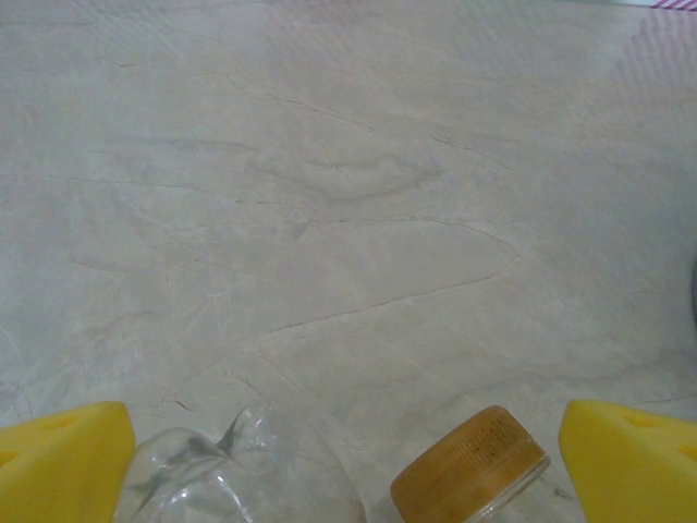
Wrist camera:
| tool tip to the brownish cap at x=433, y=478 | 0.031 meters. |
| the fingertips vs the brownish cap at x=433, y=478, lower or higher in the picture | Higher. |
